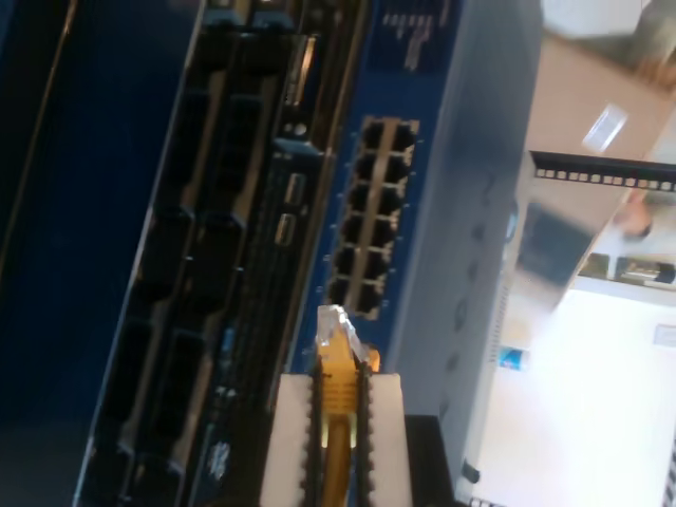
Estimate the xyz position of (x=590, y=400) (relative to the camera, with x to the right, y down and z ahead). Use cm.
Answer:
(90.4, 55.3, 239.2)

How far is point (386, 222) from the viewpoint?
0.934 ft

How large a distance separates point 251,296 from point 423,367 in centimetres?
9.5

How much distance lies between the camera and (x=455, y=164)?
12.52 inches

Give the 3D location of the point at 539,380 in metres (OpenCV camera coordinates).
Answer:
(0.731, 0.491, 2.446)

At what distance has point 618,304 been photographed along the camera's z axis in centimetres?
241.8

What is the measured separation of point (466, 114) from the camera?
0.322m

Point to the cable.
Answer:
[338,406]

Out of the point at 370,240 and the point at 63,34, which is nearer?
the point at 370,240

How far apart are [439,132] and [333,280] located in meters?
0.081

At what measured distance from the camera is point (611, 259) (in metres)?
2.451

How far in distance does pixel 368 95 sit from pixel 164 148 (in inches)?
4.24

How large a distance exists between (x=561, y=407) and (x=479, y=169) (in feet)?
7.435

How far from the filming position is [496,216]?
1.410ft

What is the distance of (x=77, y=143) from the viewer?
39.6 cm

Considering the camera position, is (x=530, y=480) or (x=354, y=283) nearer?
(x=354, y=283)

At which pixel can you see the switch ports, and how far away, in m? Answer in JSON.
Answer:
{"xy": [372, 217], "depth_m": 0.287}

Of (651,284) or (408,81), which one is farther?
(651,284)

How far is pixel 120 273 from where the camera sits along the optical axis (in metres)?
0.458
